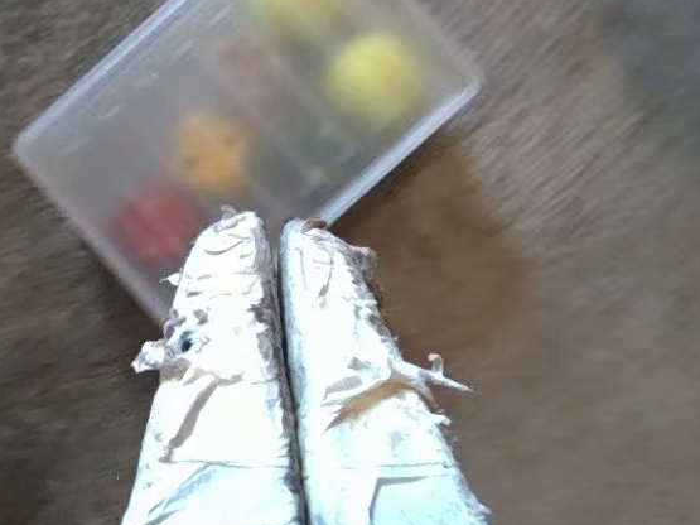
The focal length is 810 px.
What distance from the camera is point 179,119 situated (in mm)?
563

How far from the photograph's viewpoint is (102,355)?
60.1 centimetres

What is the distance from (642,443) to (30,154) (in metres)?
0.50

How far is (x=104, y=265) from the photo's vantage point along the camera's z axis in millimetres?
604

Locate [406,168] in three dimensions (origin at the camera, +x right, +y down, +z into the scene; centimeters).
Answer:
(4.0, -7.1, 64.0)

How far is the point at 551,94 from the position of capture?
2.161 ft

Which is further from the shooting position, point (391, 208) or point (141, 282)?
point (391, 208)

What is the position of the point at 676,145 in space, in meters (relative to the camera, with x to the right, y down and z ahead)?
(0.243, -0.088, 0.673)

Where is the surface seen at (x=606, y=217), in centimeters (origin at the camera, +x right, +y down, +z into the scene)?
(18.9, -3.3, 66.2)

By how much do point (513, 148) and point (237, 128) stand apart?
0.22 metres

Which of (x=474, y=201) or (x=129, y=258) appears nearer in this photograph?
(x=129, y=258)

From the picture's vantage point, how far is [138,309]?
0.61 meters

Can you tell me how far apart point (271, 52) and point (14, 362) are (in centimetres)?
30.2

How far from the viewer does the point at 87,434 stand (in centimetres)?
59.7

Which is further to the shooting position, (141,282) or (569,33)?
(569,33)

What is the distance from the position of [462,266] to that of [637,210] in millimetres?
140

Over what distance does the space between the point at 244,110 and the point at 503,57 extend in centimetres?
21.3

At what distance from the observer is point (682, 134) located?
67.4 cm

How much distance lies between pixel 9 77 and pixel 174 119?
150 mm

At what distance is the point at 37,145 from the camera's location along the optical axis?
524 mm

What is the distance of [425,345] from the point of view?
63.7 cm
